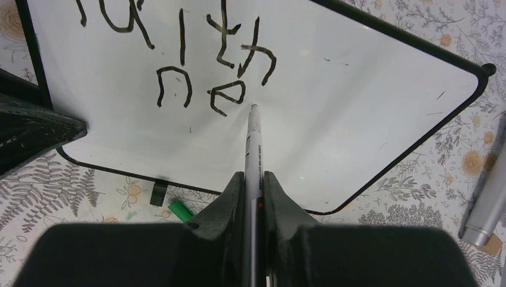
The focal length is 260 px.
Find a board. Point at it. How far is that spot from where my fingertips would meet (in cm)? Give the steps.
Where the fingertips would meet: pixel (254, 178), depth ≈ 14.9 cm
Board: pixel (162, 67), depth ≈ 17.4 cm
Forward = object depth - fingertip depth = 17.4 - 14.9 = 2.5 cm
Right of the fingertips ≈ -6.2 cm
Down from the fingertips ≈ -7.2 cm
Straight-line distance = sqrt(forward^2 + right^2 + down^2) = sqrt(2.5^2 + (-6.2)^2 + (-7.2)^2) = 9.8 cm
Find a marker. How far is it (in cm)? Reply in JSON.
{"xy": [253, 168], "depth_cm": 13.5}
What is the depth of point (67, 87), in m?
0.185
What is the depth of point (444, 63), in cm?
17.0
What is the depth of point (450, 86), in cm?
18.2
